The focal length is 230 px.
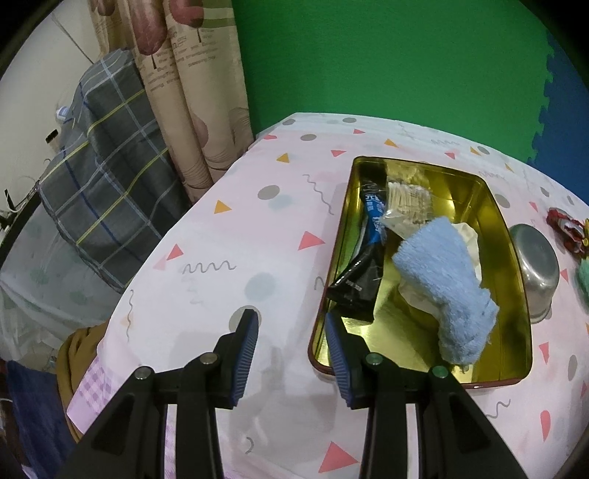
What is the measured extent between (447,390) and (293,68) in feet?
2.063

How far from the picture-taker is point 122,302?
23.7cm

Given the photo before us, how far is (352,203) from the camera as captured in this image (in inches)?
8.58

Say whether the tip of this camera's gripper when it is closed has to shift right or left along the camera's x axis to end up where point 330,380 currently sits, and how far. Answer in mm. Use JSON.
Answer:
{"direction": "right", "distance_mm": 31}

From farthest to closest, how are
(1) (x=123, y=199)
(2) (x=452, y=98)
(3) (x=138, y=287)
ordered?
(1) (x=123, y=199) → (2) (x=452, y=98) → (3) (x=138, y=287)

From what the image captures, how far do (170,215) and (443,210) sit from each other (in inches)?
28.40

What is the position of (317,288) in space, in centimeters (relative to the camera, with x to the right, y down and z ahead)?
(2.5, 3.2, 20.3)

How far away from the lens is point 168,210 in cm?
64.3

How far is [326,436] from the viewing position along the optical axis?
0.126m

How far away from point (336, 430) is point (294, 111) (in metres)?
0.643

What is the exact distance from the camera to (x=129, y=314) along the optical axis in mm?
222

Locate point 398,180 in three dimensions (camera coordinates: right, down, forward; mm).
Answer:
(134, -91, 246)

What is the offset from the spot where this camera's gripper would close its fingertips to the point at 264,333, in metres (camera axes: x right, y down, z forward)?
(-0.022, 0.034, 0.056)

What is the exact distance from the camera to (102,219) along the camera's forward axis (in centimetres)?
45.1

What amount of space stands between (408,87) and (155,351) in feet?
2.051

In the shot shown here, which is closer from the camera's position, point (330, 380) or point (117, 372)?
point (330, 380)

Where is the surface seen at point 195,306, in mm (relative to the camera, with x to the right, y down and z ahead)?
(-98, 54, 215)

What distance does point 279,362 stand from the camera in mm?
168

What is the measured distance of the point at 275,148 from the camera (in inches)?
15.16

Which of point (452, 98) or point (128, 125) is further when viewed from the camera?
point (128, 125)

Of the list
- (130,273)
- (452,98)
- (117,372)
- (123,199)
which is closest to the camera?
(117,372)

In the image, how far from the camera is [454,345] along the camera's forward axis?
0.117 metres

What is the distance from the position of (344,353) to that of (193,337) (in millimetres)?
165

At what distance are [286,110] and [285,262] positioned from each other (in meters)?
0.497

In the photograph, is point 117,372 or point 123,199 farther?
point 123,199

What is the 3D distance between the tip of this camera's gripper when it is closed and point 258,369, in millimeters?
75

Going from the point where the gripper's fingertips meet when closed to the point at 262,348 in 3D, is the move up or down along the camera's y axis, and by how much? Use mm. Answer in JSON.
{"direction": "down", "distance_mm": 45}
